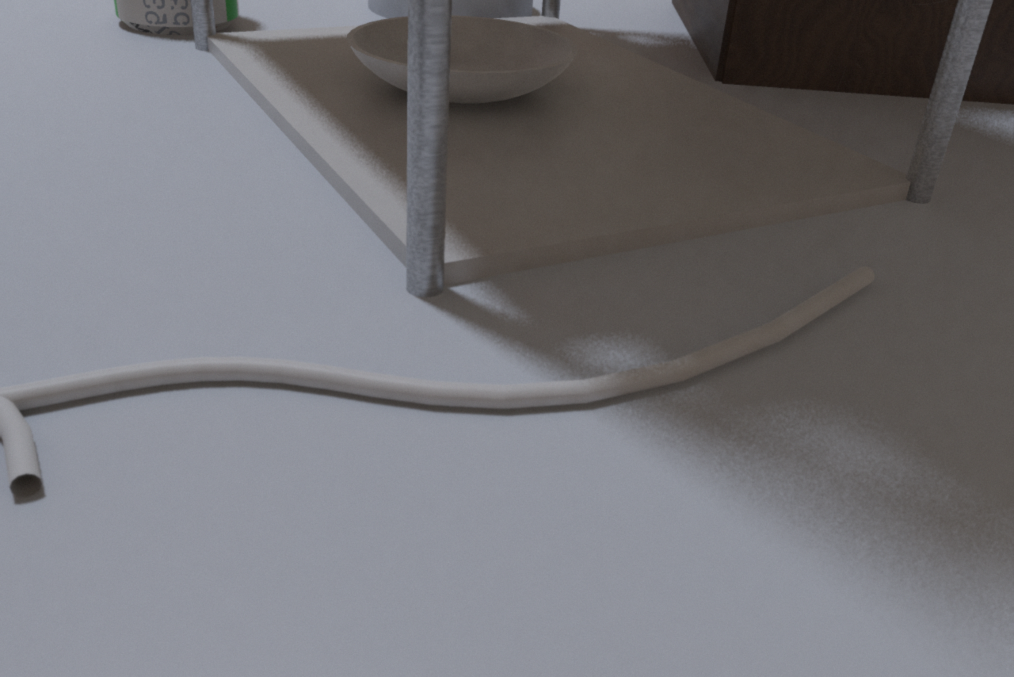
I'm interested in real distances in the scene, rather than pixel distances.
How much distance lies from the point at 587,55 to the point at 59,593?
43.3cm

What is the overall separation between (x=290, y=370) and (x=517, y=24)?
310 millimetres

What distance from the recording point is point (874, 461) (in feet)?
0.77

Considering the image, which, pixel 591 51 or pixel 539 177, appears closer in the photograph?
pixel 539 177

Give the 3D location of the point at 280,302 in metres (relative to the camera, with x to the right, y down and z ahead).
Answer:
(-0.069, -0.011, 0.286)

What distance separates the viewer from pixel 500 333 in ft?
0.91

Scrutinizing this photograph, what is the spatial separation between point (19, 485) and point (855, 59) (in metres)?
0.47

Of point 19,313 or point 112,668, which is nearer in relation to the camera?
point 112,668

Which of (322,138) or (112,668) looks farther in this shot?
(322,138)

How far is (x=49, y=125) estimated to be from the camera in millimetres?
407

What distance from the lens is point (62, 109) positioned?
0.43 m

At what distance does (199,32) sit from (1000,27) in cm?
44.0

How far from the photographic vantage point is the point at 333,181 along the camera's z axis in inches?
14.38

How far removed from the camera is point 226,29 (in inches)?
22.42

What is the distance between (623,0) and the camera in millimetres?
722

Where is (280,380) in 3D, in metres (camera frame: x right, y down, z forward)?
(-0.059, 0.011, 0.246)

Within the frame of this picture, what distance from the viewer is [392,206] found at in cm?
33.5
